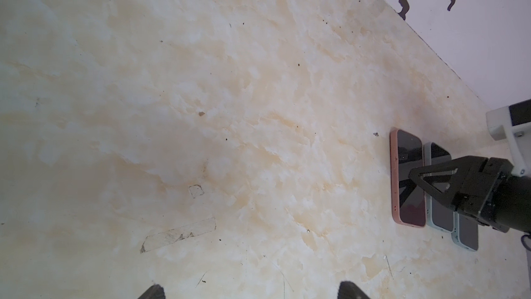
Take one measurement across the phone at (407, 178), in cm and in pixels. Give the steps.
Real size ≈ 14.8 cm
Edges: (405, 131), (409, 225)
Size in the image = √((409 − 405)² + (225 − 131)²) = 94 px
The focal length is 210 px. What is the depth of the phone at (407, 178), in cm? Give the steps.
Distance = focal length × real size ÷ size in the image = 210 × 14.8 ÷ 94 = 33.1 cm
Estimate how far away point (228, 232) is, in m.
0.22
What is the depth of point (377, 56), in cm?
38.0
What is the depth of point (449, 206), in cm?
26.4
